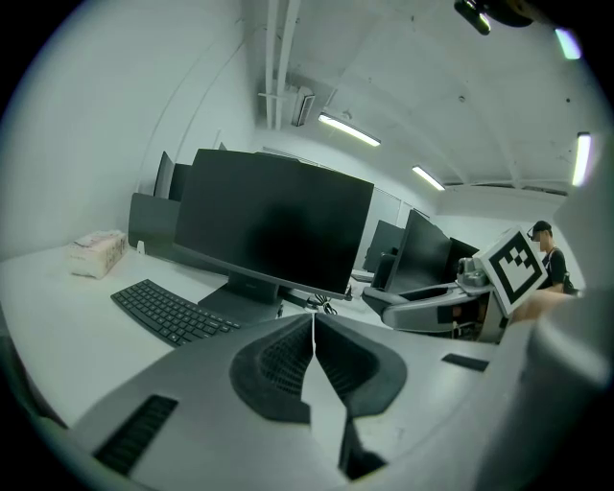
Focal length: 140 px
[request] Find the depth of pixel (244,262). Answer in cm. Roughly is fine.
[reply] The depth is 36 centimeters.
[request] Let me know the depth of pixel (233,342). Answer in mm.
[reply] It's about 56 millimeters away.
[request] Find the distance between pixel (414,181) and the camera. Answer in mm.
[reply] Estimated at 3313 millimeters.
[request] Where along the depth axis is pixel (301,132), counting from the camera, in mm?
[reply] About 2564 millimeters from the camera.
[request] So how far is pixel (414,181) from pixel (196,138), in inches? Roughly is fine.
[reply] Best guess: 183 inches.
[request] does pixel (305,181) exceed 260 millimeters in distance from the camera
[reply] Yes
